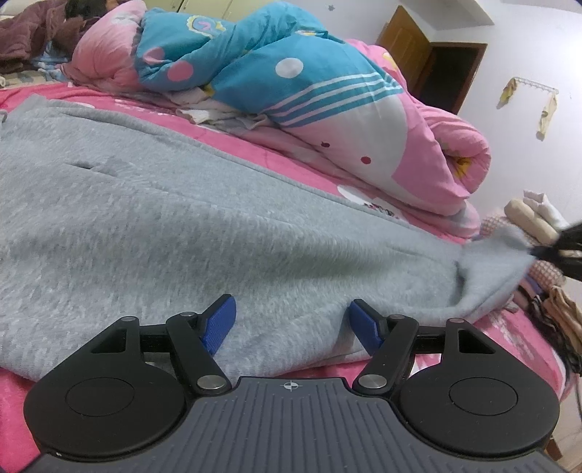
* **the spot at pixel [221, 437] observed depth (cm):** 4.3
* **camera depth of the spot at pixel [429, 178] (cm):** 55.1
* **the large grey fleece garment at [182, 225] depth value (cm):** 14.6
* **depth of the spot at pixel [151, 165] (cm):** 27.4
